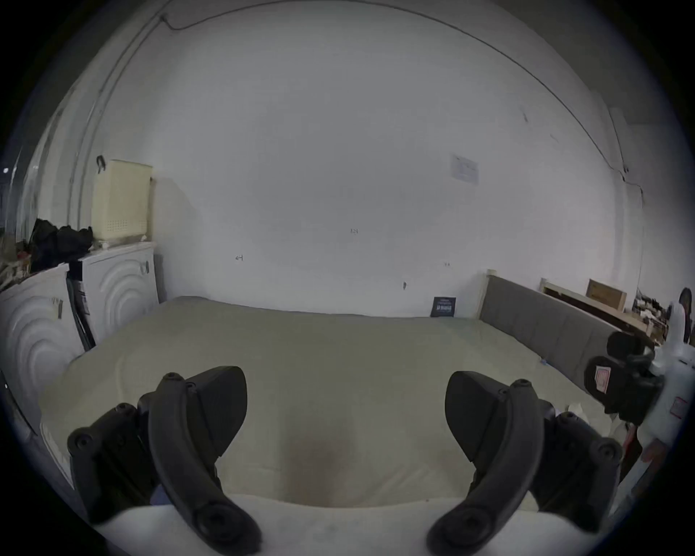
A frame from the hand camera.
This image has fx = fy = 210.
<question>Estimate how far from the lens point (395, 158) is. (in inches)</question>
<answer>The distance from the camera to point (395, 158) comes out to 40.0 in.</answer>
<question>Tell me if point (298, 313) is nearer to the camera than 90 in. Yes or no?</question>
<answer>Yes</answer>
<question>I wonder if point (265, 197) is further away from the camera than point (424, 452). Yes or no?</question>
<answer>Yes</answer>
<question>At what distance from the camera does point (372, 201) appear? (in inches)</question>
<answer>Measured from the camera, point (372, 201) is 42.0 in away.</answer>
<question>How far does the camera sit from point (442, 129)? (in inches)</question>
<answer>The distance from the camera to point (442, 129) is 38.7 in.</answer>
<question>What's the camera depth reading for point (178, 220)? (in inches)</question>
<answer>The z-distance from the camera to point (178, 220) is 38.1 in.</answer>
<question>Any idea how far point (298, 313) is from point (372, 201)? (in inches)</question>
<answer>The real-world distance between point (298, 313) and point (372, 201) is approximately 28.6 in.</answer>
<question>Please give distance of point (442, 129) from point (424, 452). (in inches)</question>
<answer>The 3D distance between point (442, 129) and point (424, 452) comes to 61.0 in.</answer>
